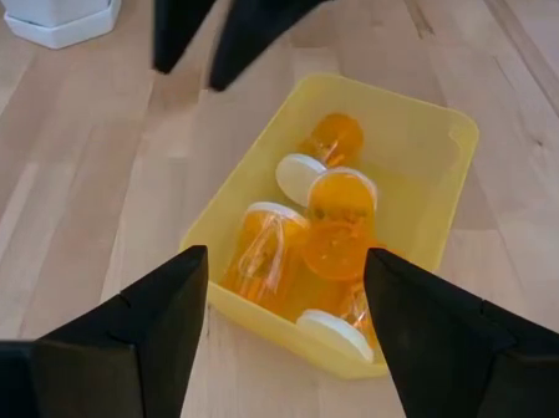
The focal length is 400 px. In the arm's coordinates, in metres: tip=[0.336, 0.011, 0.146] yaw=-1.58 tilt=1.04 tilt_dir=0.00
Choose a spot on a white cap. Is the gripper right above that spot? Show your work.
White cap: at (324, 325)
Spot straight below the gripper: (275, 406)
Error right in the picture ≈ 0.025 m
Error up in the picture ≈ 0.025 m
Picture right, in the arm's axes = (cos(yaw), sin(yaw)) = (cos(-1.58), sin(-1.58)) = (-0.009, -1.000)
Picture up, in the arm's axes = (-sin(yaw), cos(yaw)) = (1.000, -0.009)
Move = error right × picture right + error up × picture up = 0.025 × (-0.009, -1.000) + 0.025 × (1.000, -0.009) = (0.025, -0.025) m
Goal = tip + move = (0.336, 0.011) + (0.025, -0.025) = (0.361, -0.014) m
Length of the move = √(0.025² + (-0.025)²) = 0.035 m
Lined up (within 0.02 m)? 0.035 ≥ 0.02, so no
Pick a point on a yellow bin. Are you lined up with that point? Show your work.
Yellow bin: at (420, 136)
Spot straight below the gripper: (275, 406)
Error right in the picture ≈ 0.111 m
Error up in the picture ≈ 0.168 m
Picture right, in the arm's axes = (cos(yaw), sin(yaw)) = (cos(-1.58), sin(-1.58)) = (-0.009, -1.000)
Picture up, in the arm's axes = (-sin(yaw), cos(yaw)) = (1.000, -0.009)
Move = error right × picture right + error up × picture up = 0.111 × (-0.009, -1.000) + 0.168 × (1.000, -0.009) = (0.167, -0.113) m
Goal = tip + move = (0.336, 0.011) + (0.167, -0.113) = (0.503, -0.102) m
Length of the move = √(0.167² + (-0.113)²) = 0.202 m
Lined up (within 0.02 m)? 0.202 ≥ 0.02, so no
